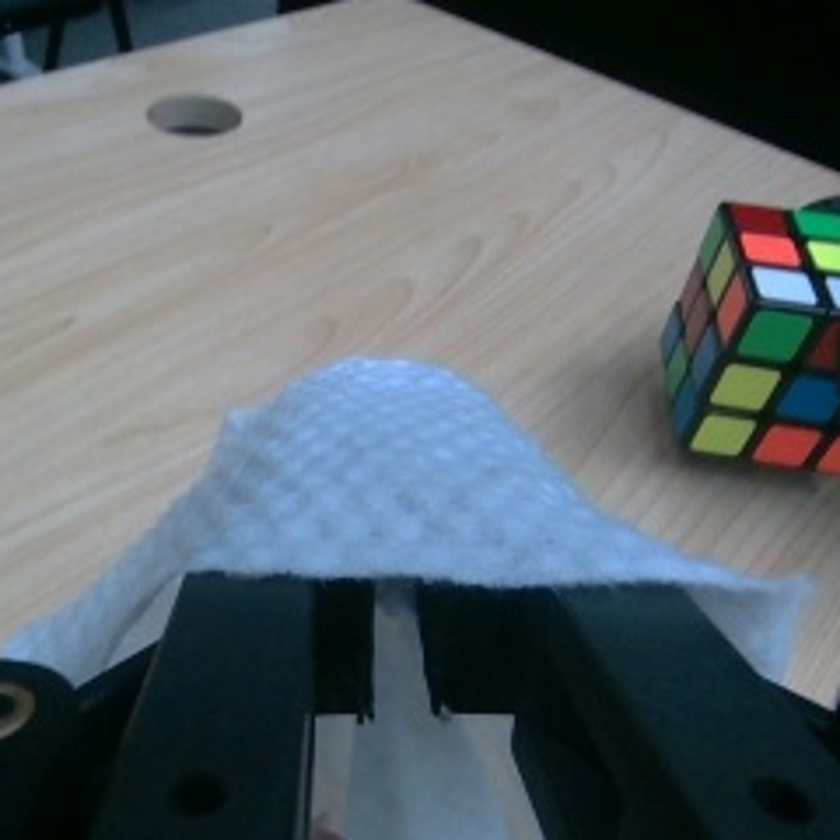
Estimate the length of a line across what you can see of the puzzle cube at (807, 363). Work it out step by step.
True span ~ 7.4 cm
Edge pixels: (794, 465), (827, 215)
Apparent span = sqrt((827 - 794)**2 + (465 - 215)**2) = 252 px
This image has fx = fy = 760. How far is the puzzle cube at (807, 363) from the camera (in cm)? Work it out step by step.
Depth = focal length * true span / apparent span = 760 * 7.4 / 252 = 22.3 cm
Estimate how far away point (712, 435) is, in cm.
22.7
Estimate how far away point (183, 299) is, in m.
0.29
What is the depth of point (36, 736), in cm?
5.5
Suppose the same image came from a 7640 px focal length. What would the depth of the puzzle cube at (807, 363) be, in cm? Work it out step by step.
Depth = focal length * true span / apparent span = 7640 * 7.4 / 252 = 224.3 cm
